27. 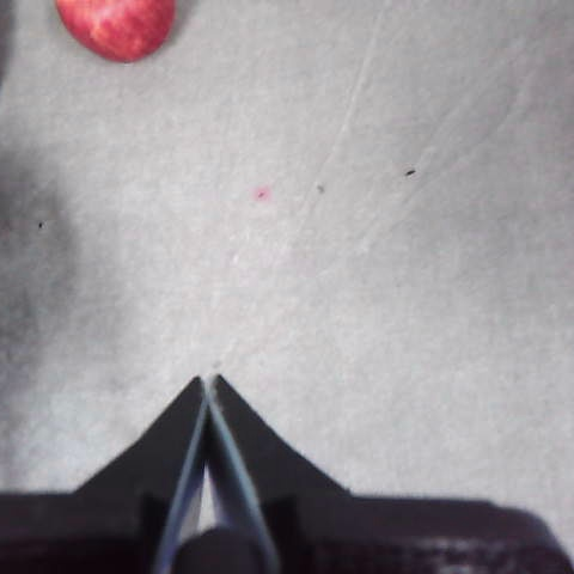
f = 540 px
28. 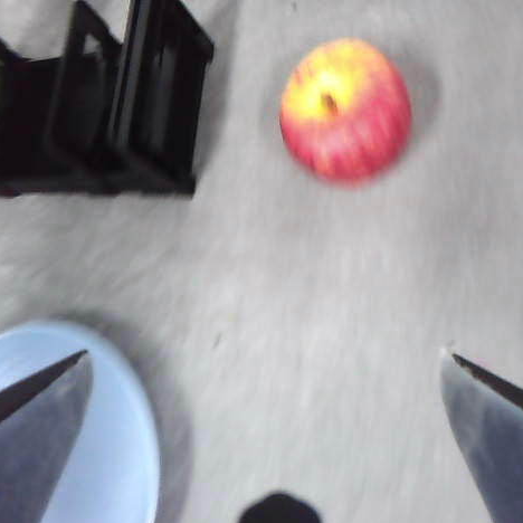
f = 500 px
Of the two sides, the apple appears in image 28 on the right.
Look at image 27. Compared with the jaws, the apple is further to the left in the image.
